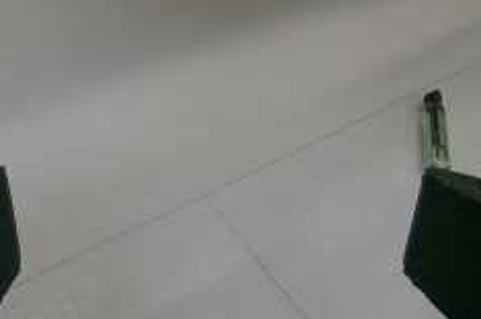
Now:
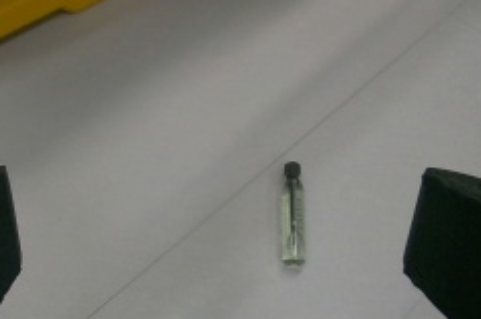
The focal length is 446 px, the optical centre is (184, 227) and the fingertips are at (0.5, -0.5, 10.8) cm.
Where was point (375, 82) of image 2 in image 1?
out of view
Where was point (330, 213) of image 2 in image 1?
[470, 142]
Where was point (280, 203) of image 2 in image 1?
[420, 123]
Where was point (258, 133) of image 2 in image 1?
[397, 69]
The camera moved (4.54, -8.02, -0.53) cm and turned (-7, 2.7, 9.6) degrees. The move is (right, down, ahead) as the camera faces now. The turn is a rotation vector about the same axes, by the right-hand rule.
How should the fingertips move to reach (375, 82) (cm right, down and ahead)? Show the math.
Match in image 1: out of view, so can't triangulate
Depth ≈ 25.7 cm
Right of the camera = (x - centre x) * depth / focal length = (375 - 184) * 25.7 / 446 = 11.0 cm
Down from the camera = (y - centre y) * depth / focal length = (82 - 227) * 25.7 / 446 = -8.4 cm
Offset = (right, down, depth) - fingertips = (11.0, -8.4, 25.7) - (0.5, -0.5, 10.8) = (10.5, -7.9, 14.9) cm
Between the fingers? no
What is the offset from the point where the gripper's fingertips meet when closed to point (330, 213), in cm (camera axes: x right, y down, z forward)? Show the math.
Match in image 1: (470, 142)
Lens distortion: small
Without the rotation = (470, 142) rotated by (7, -2.7, -9.6) degrees = (429, 41)
Parallax in y = 41 - 213 = -172 px
Pixels from centre = 41 - 227 = -186 px
Depth = (focal length * move down - pixels from centre * move ahead) / parallax = (446 * (-8.02) - (-186) * (-0.53)) / (-172) = (-3576.92 - 98.58) / (-172) = -3675.5 / (-172) = 21.4 cm
Right of the camera = (x - centre x) * depth / focal length = (330 - 184) * 21.4 / 446 = 7.0 cm
Down from the camera = (y - centre y) * depth / focal length = (213 - 227) * 21.4 / 446 = -0.7 cm
Offset = (right, down, depth) - fingertips = (7.0, -0.7, 21.4) - (0.5, -0.5, 10.8) = (6.5, -0.2, 10.6) cm
Between the fingers? no
